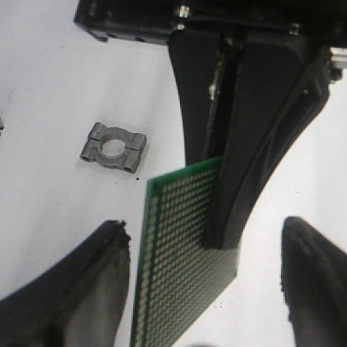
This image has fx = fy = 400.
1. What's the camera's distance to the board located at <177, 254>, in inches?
Its depth is about 4.8in.
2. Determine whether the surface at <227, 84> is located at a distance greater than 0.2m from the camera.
no
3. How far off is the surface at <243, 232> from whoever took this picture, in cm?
The camera is 34.2cm from the surface at <243, 232>.
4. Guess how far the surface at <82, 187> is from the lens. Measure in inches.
The depth is 14.6in.
